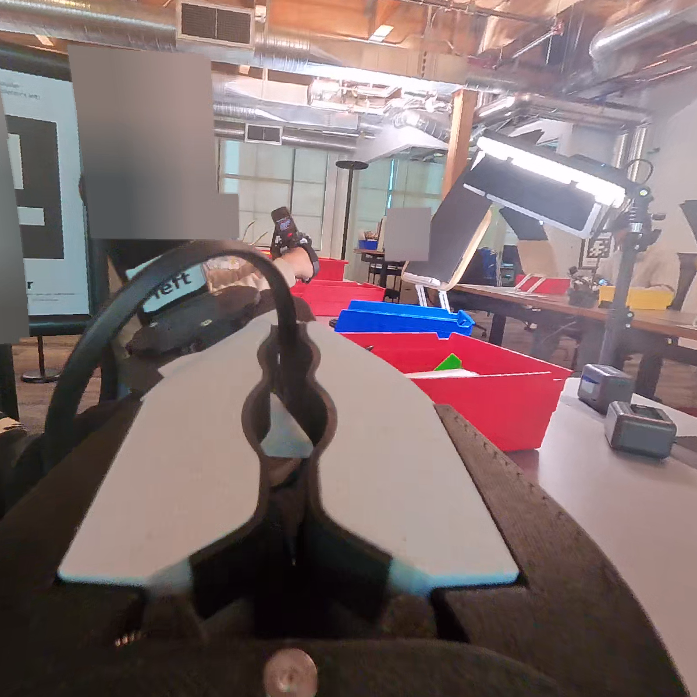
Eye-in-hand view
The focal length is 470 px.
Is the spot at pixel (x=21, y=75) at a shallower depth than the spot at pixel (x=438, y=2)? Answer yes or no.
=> yes
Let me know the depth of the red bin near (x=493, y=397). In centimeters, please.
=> ~52.8 centimeters
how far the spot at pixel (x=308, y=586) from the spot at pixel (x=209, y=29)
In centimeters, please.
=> ~485.7 centimeters
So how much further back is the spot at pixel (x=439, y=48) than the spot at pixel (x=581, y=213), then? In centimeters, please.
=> ~407.2 centimeters
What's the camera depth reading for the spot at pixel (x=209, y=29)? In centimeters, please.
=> ~398.1 centimeters
